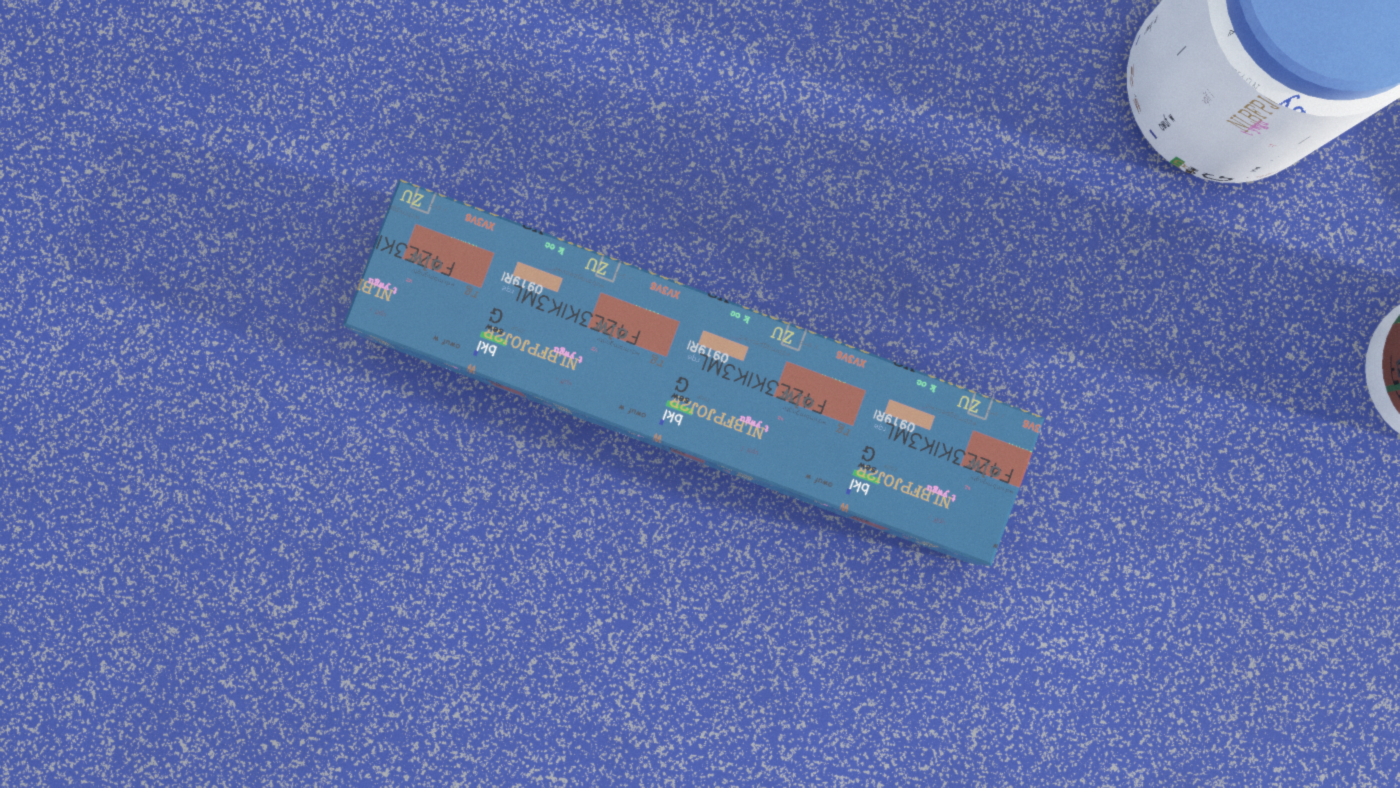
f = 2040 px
Distance, the surface at (x=1300, y=285) to the box at (x=694, y=374)?
A. 50.6 cm
B. 18.9 cm
C. 30.9 cm
D. 82.8 cm
B. 18.9 cm
The box at (x=694, y=374): less than 70 cm from camera?
A. No
B. Yes
B. Yes
What distance separates the surface at (x=1152, y=137) from the camera?
A. 23.8 cm
B. 96.7 cm
C. 37.9 cm
D. 60.6 cm
D. 60.6 cm
What's the range from the camera to the surface at (x=950, y=15)?
A. 62.0 cm
B. 133.2 cm
A. 62.0 cm
What is the direct line distance between the surface at (x=368, y=571) and the surface at (x=137, y=636)?
A. 7.1 cm
B. 18.3 cm
C. 11.4 cm
D. 4.4 cm
A. 7.1 cm
What's the spatial distance between the surface at (x=950, y=15) and the surface at (x=468, y=245)?
A. 16.5 cm
B. 9.8 cm
A. 16.5 cm
Can you tell how far the surface at (x=137, y=636) is from the camera?
A. 60.6 cm
B. 276.0 cm
C. 28.4 cm
D. 129.3 cm
A. 60.6 cm
What depth does the camera see the surface at (x=1300, y=285) at?
A. 28.4 cm
B. 19.3 cm
C. 61.4 cm
D. 41.7 cm
C. 61.4 cm
